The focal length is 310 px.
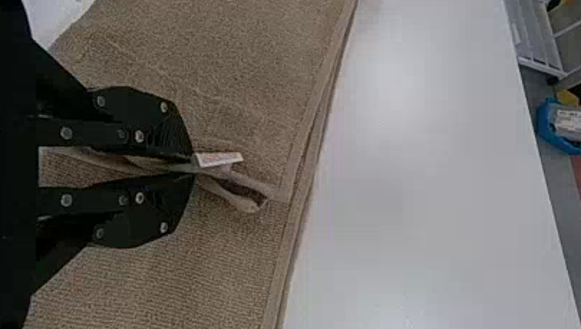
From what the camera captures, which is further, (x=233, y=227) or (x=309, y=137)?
(x=309, y=137)

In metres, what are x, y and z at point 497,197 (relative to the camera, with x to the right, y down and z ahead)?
(0.203, 0.032, 0.299)

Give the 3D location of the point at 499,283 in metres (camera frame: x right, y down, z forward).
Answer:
(0.187, 0.106, 0.270)

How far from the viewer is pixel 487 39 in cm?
36.8

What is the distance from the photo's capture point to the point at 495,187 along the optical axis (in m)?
0.302

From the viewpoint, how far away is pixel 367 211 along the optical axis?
249 mm

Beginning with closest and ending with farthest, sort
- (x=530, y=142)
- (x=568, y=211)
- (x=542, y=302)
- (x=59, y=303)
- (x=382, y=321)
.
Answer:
(x=59, y=303), (x=382, y=321), (x=542, y=302), (x=530, y=142), (x=568, y=211)

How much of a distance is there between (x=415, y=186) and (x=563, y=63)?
2.210 m

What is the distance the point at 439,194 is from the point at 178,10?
264 mm

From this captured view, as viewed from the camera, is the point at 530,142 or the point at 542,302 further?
the point at 530,142

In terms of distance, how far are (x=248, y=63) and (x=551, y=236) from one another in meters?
0.340

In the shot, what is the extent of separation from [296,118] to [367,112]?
0.077 meters

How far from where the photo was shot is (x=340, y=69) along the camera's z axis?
0.915 ft

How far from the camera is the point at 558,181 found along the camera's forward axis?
62.84 inches

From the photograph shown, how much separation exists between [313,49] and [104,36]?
0.154 m

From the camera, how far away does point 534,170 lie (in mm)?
328

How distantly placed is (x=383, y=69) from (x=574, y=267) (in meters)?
1.807

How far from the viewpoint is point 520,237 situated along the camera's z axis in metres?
0.293

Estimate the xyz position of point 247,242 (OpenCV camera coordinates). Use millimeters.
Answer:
(-28, 51, 207)

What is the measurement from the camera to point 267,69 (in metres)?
0.244

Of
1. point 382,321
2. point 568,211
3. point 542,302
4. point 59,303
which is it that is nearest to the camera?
point 59,303

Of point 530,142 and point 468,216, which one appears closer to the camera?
point 468,216

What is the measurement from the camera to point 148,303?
183 mm
